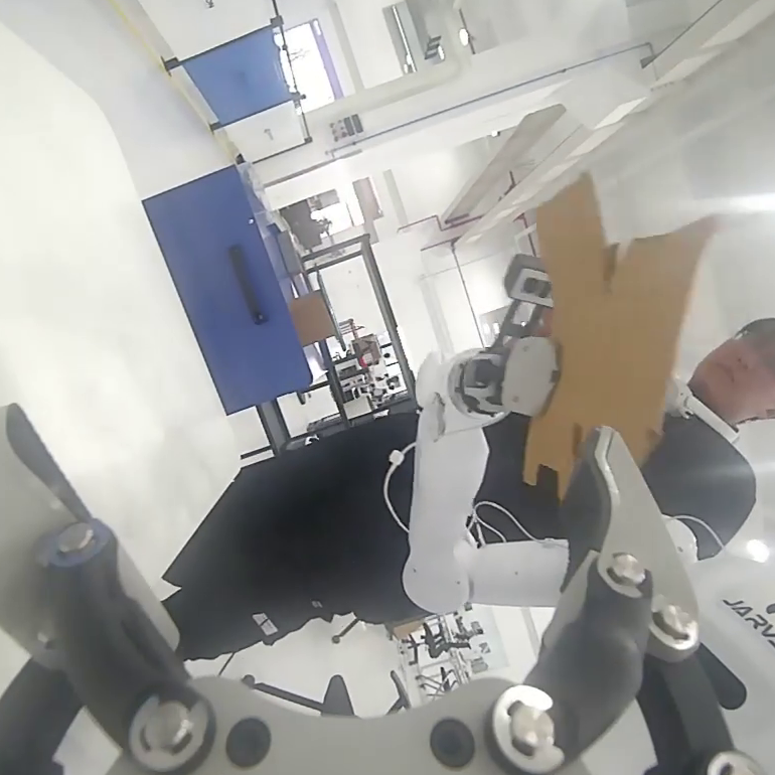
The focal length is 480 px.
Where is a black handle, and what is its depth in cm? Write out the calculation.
Position in the image: (235, 253)
Edges: (233, 247), (261, 324)
Apparent size = sqrt((261 - 233)^2 + (324 - 247)^2) = 82 px
Real size: about 13.8 cm
Depth = focal length * real size / apparent size = 480 * 13.8 / 82 = 80.8 cm
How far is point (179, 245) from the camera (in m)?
0.815
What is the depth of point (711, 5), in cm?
383.8
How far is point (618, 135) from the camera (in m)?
5.635
